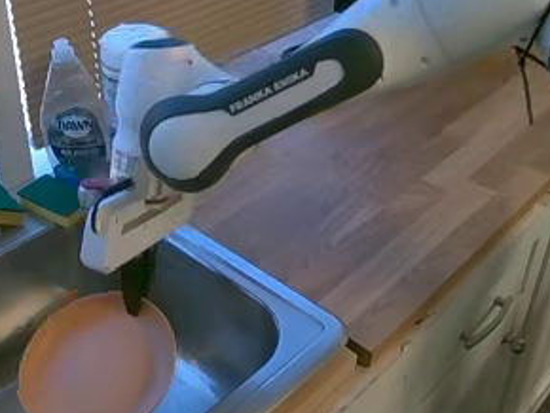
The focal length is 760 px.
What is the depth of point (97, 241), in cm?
84.8
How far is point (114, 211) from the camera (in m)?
0.845
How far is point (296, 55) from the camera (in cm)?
72.1
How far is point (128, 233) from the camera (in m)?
0.879
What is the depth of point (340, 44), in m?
0.708
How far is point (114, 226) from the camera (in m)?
0.848
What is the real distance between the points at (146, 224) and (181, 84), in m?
0.182
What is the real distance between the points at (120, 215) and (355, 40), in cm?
33.0
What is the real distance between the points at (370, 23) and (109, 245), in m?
0.374
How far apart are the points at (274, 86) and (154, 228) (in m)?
0.294
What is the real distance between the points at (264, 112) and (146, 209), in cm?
24.6
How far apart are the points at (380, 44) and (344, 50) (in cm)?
3.6
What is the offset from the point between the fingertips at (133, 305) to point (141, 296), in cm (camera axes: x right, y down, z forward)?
1.1, -1.5, -1.1
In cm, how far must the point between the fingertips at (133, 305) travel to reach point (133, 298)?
2.2
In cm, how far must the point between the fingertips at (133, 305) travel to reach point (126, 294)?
2.3
